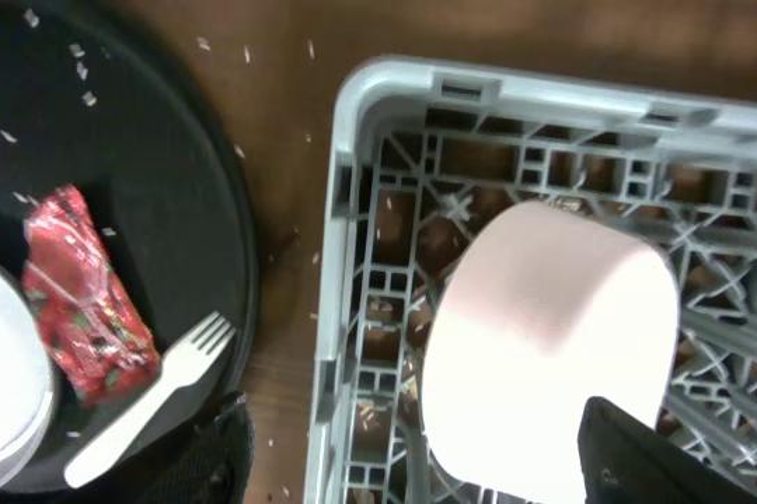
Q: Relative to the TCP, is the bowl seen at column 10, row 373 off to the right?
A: No.
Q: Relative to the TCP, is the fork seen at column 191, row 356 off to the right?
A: No.
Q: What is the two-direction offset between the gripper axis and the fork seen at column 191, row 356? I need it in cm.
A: Left: 14.5cm and down: 11.6cm.
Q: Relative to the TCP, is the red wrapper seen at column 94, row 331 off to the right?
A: No.
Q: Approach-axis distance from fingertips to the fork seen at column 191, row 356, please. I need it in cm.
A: 17.0cm.
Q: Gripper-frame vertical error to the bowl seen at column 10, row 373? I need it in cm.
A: Down: 13.1cm.
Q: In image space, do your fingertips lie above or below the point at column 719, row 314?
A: Below.
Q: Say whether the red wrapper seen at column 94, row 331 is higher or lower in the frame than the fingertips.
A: Higher.
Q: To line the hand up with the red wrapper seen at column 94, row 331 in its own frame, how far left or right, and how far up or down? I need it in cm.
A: Left: 20.5cm and down: 9.7cm.
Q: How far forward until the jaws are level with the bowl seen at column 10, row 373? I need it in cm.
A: 17.0cm.
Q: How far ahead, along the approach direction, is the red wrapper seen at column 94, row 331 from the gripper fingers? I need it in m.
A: 0.171m.
